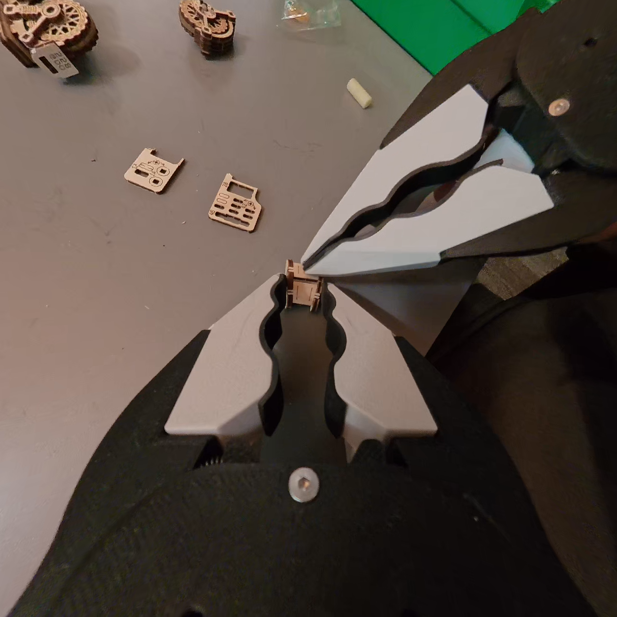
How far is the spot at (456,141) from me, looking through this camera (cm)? 10.7 cm.
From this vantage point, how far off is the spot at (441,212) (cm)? 10.8 cm.
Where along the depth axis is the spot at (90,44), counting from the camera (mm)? 159 mm.
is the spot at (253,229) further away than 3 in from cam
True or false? True.
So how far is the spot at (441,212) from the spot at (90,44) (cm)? 23.1 cm.
